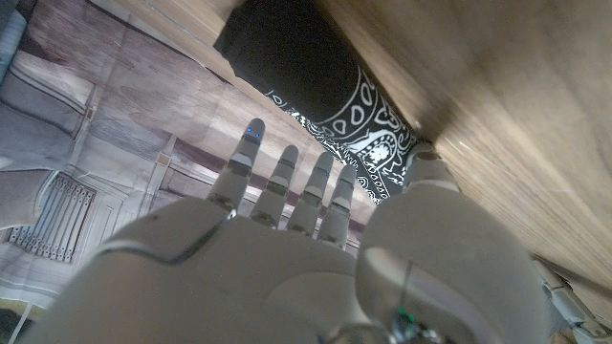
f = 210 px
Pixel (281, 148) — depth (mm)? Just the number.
570
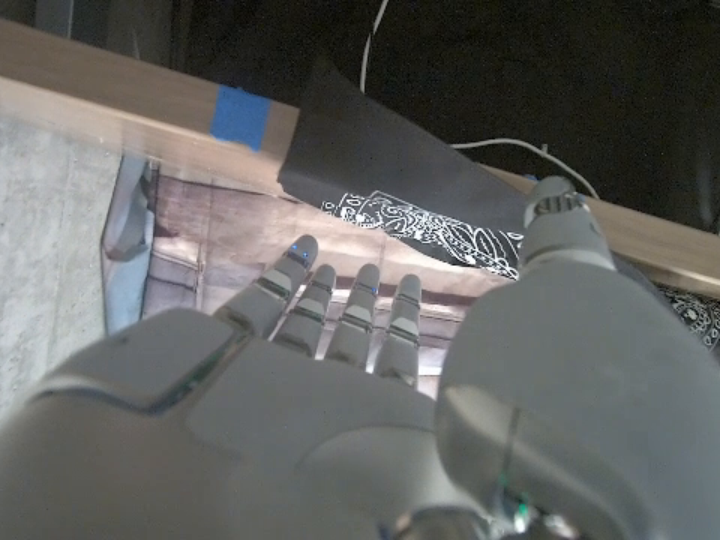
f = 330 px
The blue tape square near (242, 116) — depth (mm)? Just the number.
163
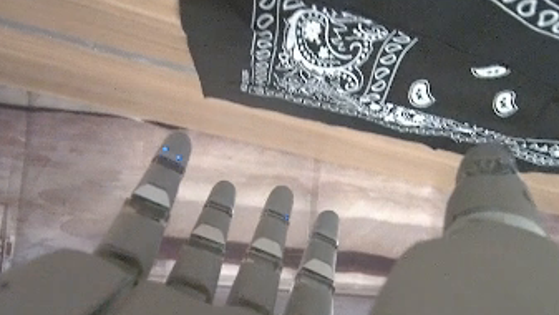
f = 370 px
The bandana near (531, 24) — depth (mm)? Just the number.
178
